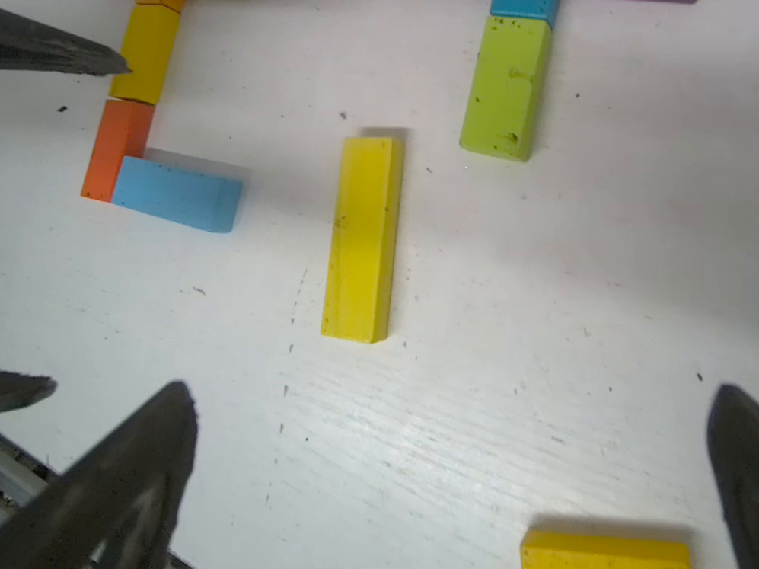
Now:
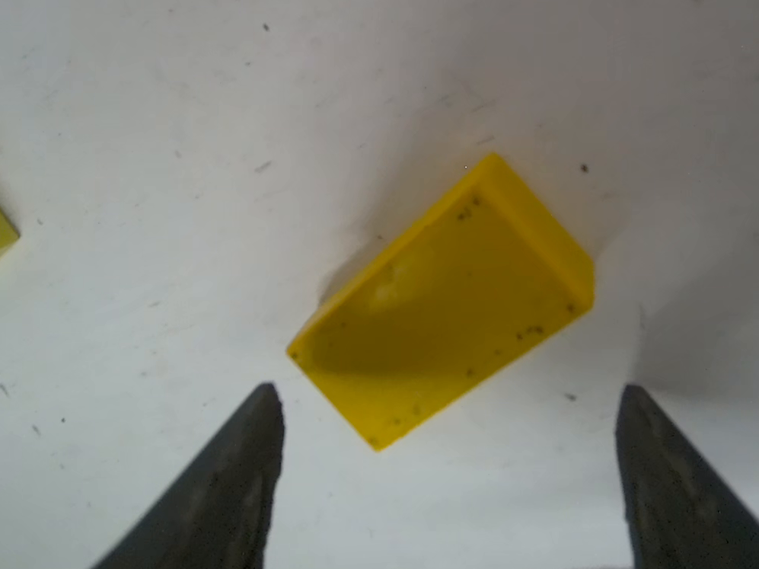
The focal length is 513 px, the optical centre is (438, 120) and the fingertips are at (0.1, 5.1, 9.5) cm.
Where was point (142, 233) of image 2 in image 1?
[459, 403]
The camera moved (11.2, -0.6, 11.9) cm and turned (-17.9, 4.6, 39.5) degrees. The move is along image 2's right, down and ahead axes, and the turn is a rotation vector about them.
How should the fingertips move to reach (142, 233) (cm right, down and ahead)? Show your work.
Match in image 1: (459, 403)
Lens distortion: small
With the camera's turn undone = (459, 403) rotated by (17.9, -4.6, -39.5) degrees = (527, 174)
Disparity in x = 527 - 142 = 385 px
Pixels from centre = 527 - 438 = 89 px
Depth = (focal length * move right - pixels from centre * move ahead) / disparity = (513 * 11.2 - 89 * 11.9) / 385 = (5745.6 - 1059.1) / 385 = 4686.5 / 385 = 12.2 cm
Right of the camera: about -7.1 cm
Down from the camera: about 2.5 cm
Offset = (right, down, depth) - fingertips = (-7.1, 2.5, 12.2) - (0.1, 5.1, 9.5) = (-7.2, -2.6, 2.7) cm
Between the fingers? no
